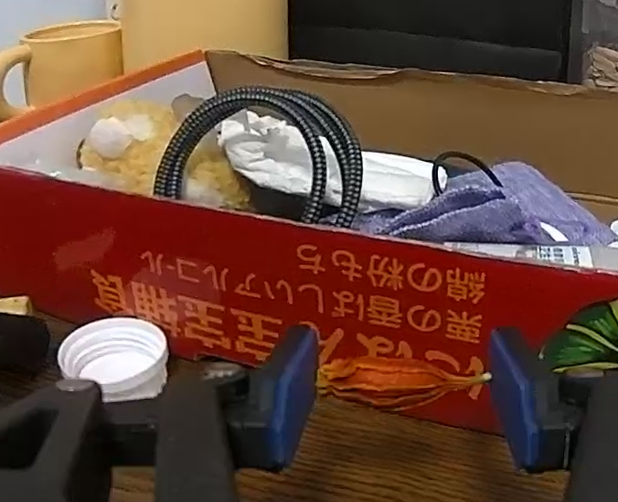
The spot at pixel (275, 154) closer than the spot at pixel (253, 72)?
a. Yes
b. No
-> a
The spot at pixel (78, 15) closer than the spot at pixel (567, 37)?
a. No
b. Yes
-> a
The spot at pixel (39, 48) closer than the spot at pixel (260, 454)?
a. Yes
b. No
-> b
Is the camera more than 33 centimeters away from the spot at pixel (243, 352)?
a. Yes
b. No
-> b
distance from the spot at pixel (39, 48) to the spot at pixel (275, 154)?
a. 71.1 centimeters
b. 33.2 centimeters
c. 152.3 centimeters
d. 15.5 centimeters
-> b
